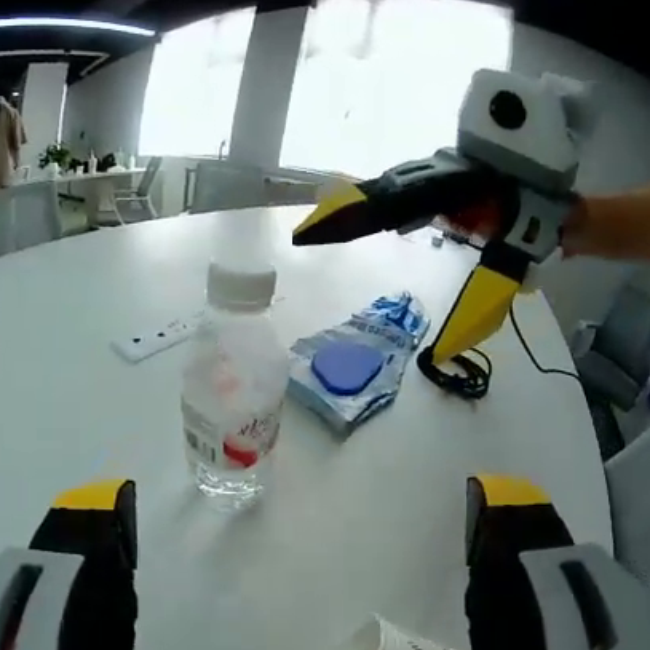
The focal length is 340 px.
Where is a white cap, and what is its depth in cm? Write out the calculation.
Position in the image: (233, 289)
Endpoints: (209, 285), (274, 289)
Apparent size = √((274 − 209)² + (289 − 285)²) = 65 px
Physical size ≈ 3.0 cm
Depth = focal length × physical size ÷ apparent size = 340 × 3.0 ÷ 65 = 15.7 cm
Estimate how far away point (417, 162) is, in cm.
19.1
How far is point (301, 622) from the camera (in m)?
0.152
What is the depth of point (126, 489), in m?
0.094
